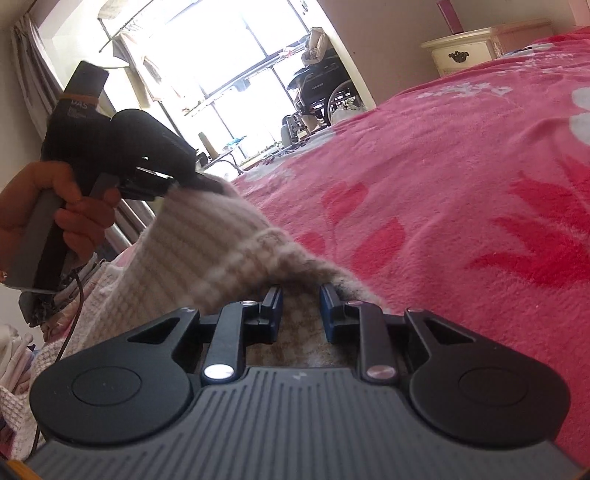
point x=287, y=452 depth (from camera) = 3.9 centimeters
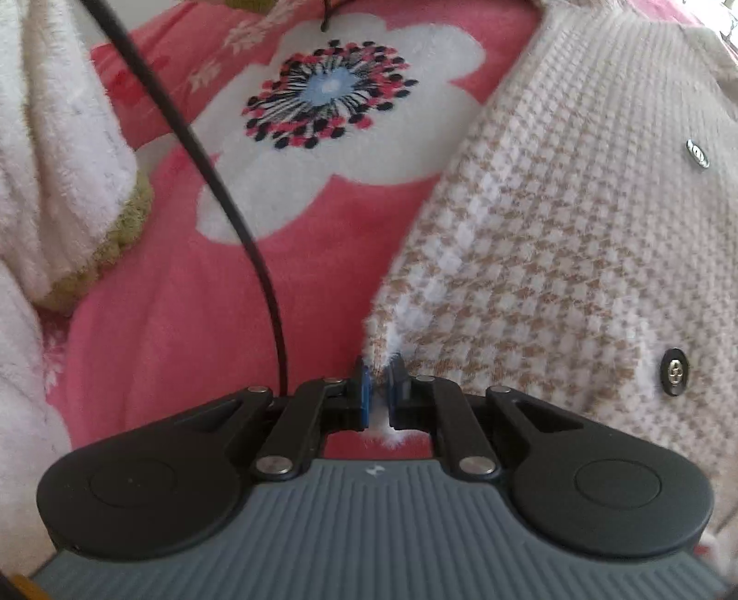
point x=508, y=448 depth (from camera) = 7.4 centimeters
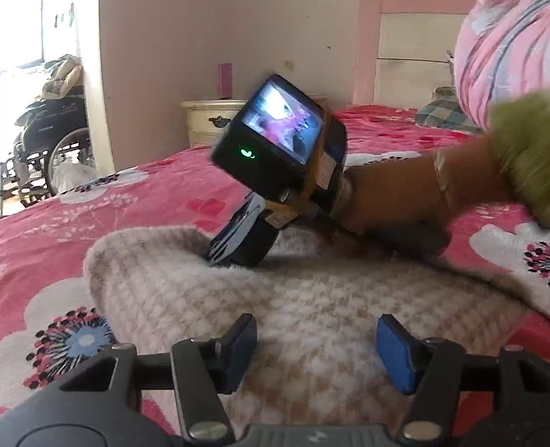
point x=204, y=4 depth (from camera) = 167.1 centimeters
